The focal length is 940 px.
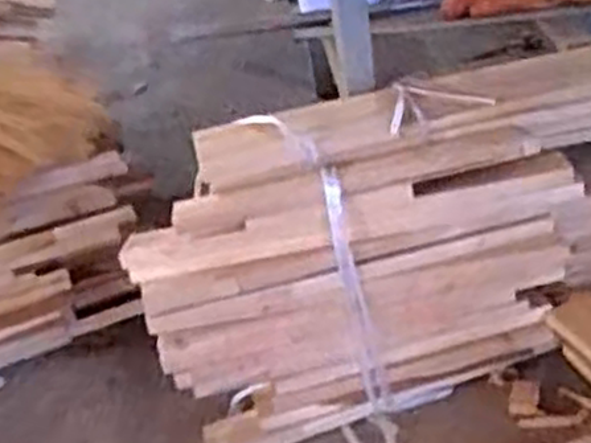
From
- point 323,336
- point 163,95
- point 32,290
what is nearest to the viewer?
point 323,336

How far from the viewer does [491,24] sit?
1130 millimetres

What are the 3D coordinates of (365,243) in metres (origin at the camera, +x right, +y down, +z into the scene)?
(0.073, 0.023, 0.978)

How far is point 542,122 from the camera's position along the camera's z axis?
99.9cm

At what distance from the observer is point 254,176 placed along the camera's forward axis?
3.292 ft

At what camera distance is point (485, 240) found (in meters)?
0.993

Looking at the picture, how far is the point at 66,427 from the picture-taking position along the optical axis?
1.126m

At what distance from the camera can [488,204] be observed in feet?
3.190

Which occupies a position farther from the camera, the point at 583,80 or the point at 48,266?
the point at 48,266

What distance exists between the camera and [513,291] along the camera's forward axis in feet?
3.339

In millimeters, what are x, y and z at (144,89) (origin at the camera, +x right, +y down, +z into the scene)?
(-291, -257, 1850)

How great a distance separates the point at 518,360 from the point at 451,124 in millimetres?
277

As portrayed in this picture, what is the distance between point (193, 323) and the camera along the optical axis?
0.996 meters

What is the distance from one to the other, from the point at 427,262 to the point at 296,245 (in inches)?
5.56

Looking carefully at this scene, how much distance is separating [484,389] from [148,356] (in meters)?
0.443

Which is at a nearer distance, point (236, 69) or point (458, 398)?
point (458, 398)

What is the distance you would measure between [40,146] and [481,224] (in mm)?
514

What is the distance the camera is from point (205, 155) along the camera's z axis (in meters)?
1.024

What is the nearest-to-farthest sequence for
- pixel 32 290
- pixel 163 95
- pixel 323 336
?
pixel 323 336 → pixel 32 290 → pixel 163 95

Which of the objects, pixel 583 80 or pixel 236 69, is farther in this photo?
pixel 236 69

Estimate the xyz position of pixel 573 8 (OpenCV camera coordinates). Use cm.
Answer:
(33.7, -25.9, 112.2)

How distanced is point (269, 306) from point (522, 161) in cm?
30.2

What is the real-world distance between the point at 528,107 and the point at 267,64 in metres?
0.932
